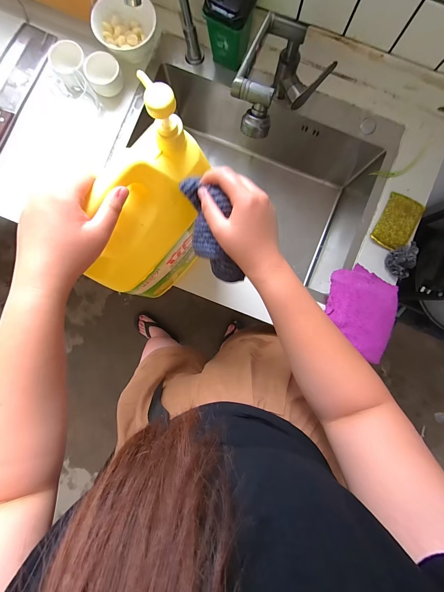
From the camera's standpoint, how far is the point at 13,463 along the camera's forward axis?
23.8 centimetres

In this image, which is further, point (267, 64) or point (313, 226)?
point (313, 226)

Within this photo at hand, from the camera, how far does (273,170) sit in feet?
2.861

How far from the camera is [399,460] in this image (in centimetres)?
23.3

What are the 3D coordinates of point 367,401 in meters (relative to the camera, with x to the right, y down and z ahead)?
(0.158, 0.115, 0.287)

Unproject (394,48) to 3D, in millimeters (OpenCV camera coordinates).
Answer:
(332, -476, 506)

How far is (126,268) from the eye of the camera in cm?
33.9

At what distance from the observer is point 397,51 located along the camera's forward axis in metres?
0.508

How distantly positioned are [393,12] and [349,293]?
498 millimetres

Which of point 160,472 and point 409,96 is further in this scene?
point 409,96

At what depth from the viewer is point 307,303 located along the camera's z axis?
0.314 m

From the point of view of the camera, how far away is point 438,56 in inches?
19.28

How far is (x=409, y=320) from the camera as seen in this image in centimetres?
117.3

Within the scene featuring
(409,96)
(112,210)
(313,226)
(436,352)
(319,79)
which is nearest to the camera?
(112,210)

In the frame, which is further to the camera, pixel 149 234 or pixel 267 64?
pixel 267 64

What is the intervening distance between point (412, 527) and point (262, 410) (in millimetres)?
194

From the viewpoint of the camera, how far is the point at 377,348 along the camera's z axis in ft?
1.800

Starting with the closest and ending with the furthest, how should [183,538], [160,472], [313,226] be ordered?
[183,538]
[160,472]
[313,226]

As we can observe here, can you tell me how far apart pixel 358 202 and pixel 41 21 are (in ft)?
2.614

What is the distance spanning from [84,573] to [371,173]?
741mm

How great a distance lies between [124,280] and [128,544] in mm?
267

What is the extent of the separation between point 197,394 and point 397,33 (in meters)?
0.728

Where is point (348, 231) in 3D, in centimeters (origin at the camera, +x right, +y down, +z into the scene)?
(28.8, -14.5, 59.8)
